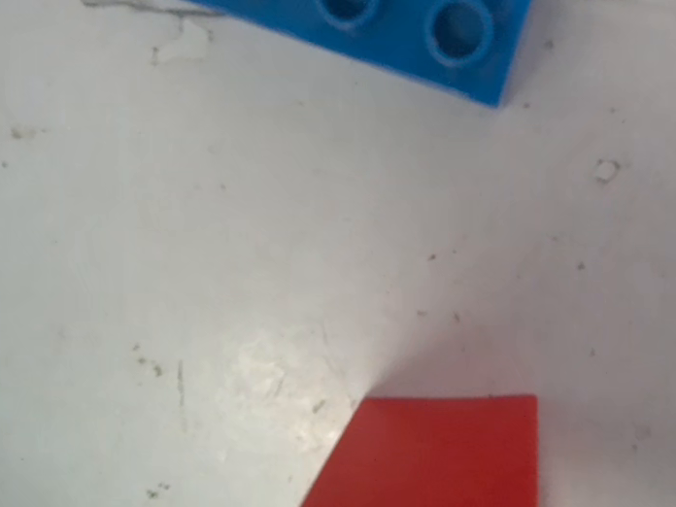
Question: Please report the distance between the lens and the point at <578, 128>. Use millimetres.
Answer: Approximately 104 mm

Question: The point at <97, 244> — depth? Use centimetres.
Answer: Approximately 13.2 cm

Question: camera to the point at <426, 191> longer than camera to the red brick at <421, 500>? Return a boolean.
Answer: True

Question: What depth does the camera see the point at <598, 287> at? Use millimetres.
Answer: Approximately 107 mm

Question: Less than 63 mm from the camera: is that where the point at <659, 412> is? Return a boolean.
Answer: False

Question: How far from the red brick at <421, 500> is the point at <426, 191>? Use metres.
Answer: Approximately 0.048 m

